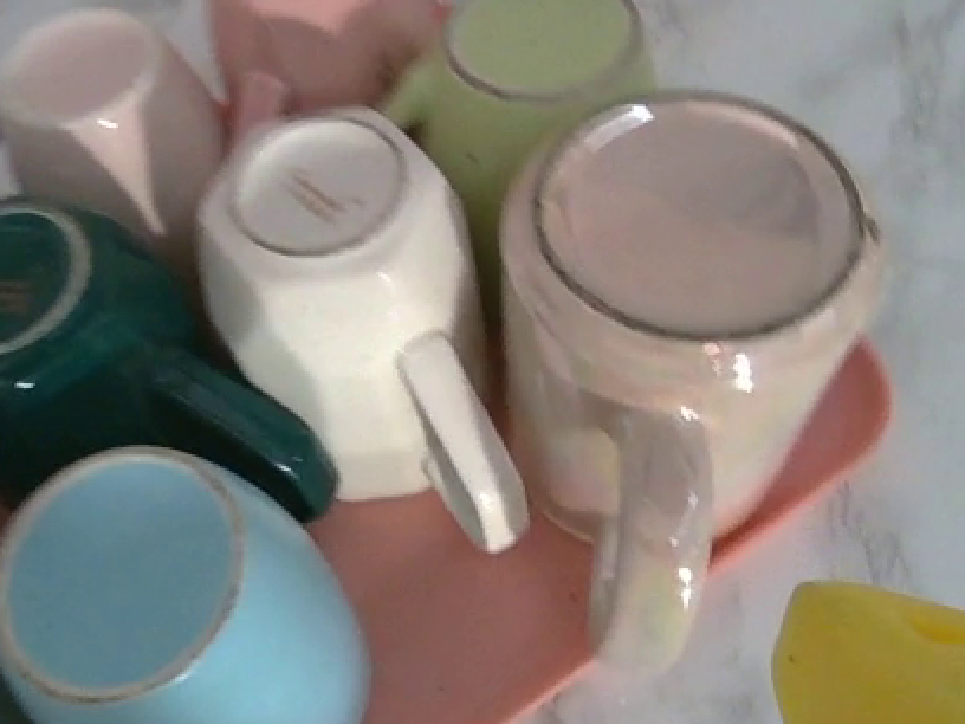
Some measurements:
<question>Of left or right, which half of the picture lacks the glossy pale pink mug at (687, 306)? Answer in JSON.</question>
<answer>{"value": "left"}</answer>
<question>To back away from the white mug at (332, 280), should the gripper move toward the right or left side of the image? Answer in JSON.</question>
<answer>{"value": "right"}</answer>
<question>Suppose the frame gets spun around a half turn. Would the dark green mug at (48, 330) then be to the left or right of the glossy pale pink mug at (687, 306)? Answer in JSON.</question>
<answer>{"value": "right"}</answer>
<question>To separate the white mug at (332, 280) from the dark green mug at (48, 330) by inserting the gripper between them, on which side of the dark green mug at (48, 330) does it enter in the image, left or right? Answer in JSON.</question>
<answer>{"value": "right"}</answer>
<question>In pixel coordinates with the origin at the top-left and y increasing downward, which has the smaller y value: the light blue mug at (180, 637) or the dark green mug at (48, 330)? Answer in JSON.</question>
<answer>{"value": "the dark green mug"}</answer>
